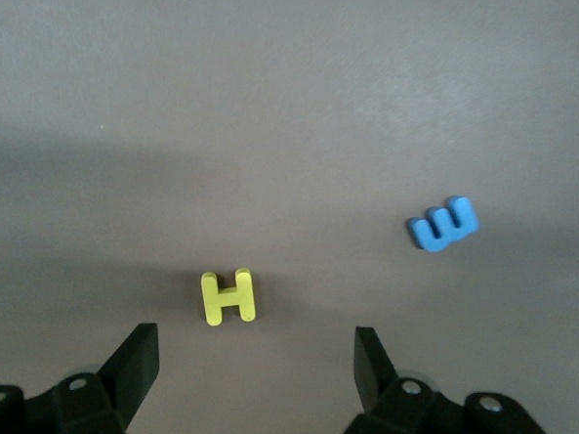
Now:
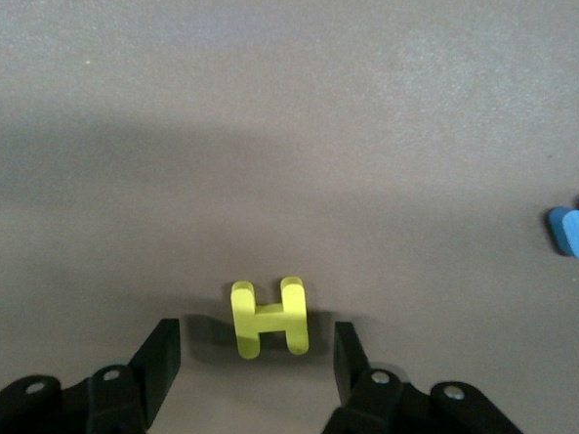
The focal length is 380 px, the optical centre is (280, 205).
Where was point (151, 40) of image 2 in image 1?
[146, 113]
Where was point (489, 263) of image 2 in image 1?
[374, 255]
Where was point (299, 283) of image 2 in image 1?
[247, 272]
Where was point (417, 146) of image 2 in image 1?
[322, 179]
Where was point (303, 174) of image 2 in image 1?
[248, 198]
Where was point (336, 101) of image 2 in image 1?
[268, 151]
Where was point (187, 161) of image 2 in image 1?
[170, 191]
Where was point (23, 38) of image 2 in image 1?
[59, 111]
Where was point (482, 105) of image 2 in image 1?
[362, 153]
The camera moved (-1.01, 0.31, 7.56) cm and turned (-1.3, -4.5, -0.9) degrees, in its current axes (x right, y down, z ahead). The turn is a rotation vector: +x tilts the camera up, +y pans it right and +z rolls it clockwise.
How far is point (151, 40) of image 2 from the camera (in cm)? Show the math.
In image 1: (146, 113)
Lens distortion: small
With the camera's turn undone = (146, 113) rotated by (1.3, 4.5, 0.9) degrees = (180, 104)
Parallax in y = 104 - 40 = 64 px
Pixels from centre = 104 - 205 = -101 px
Depth = (focal length * move down - pixels from centre * move ahead) / parallax = (380 * 0.31 - (-101) * 7.56) / 64 = (117.8 - (-763.56)) / 64 = 881.36 / 64 = 13.8 cm
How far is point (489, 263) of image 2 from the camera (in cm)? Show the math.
In image 1: (374, 255)
Lens distortion: small
With the camera's turn undone = (374, 255) rotated by (1.3, 4.5, 0.9) degrees = (405, 249)
Parallax in x = 405 - 489 = -84 px
Pixels from centre = 405 - 280 = 125 px
Depth = (focal length * move right - pixels from centre * move ahead) / parallax = (380 * (-1.01) - 125 * 7.56) / (-84) = (-383.8 - 945) / (-84) = -1328.8 / (-84) = 15.8 cm
